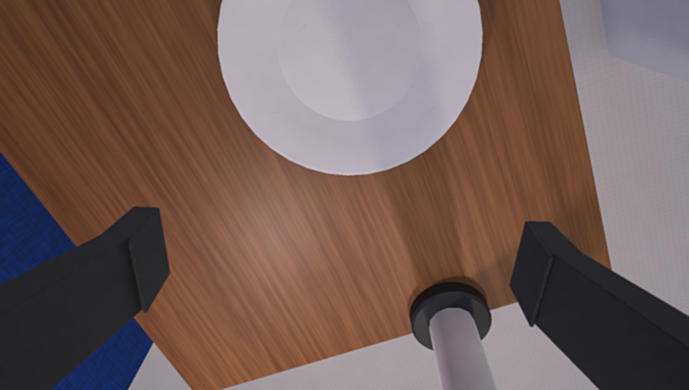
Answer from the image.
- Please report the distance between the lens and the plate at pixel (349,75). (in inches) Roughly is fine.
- roughly 16 in
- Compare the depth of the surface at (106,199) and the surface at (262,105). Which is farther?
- the surface at (106,199)
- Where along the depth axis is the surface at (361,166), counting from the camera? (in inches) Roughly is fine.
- roughly 16 in
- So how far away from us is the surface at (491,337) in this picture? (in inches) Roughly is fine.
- roughly 57 in
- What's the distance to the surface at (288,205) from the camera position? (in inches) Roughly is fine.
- roughly 18 in
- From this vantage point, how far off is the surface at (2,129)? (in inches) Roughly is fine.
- roughly 17 in
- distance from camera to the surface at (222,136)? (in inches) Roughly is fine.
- roughly 17 in
